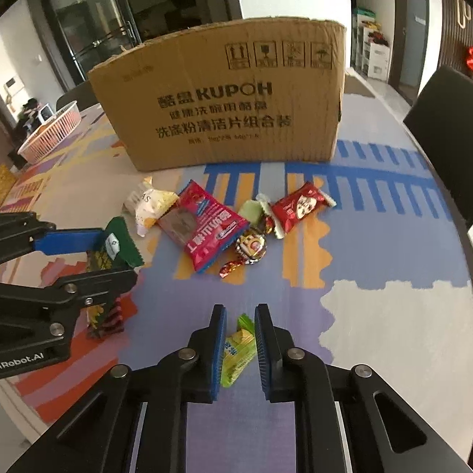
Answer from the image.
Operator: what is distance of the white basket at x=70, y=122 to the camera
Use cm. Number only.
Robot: 44.4
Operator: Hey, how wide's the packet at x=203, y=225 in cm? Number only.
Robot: 4.8
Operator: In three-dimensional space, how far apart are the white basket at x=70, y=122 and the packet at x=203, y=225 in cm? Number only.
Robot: 66.1
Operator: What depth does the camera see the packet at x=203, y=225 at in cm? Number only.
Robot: 17.9
